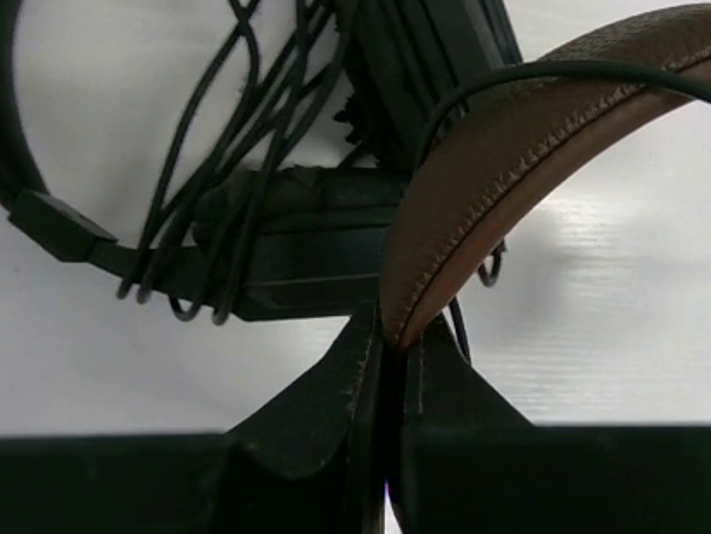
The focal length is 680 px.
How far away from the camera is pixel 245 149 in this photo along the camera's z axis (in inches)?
10.01

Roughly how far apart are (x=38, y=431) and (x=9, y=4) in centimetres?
14.4

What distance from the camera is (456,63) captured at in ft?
0.64

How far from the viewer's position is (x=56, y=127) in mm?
244

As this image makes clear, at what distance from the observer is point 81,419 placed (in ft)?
0.84

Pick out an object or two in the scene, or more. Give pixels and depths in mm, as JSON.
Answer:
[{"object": "brown headband", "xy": [566, 95], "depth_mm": 101}, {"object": "black headset", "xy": [221, 95], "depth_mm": 254}]

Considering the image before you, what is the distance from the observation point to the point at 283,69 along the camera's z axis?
25.7cm

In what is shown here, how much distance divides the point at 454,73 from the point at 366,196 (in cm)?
4.5

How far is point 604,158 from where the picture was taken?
0.939ft

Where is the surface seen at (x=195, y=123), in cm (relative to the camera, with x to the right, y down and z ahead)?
(-5.8, -5.3, 25.3)

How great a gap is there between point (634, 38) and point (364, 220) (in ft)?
0.33

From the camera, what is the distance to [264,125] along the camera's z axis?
0.838ft

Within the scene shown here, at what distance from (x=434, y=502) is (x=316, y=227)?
0.16 m

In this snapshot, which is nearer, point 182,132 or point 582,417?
point 182,132

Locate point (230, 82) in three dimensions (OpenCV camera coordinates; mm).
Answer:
(-46, -69, 254)

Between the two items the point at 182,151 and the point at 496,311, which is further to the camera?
the point at 496,311

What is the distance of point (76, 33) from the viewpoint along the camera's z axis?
242 millimetres

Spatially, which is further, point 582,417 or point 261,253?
point 582,417
